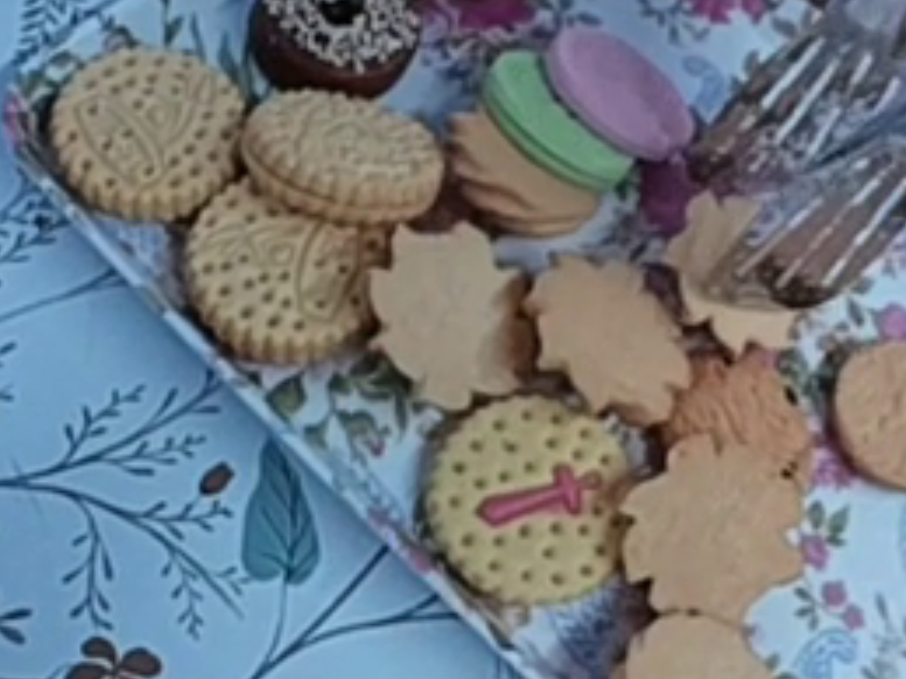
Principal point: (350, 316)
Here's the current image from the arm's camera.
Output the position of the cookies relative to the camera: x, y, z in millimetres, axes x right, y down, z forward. (50, 28, 264)
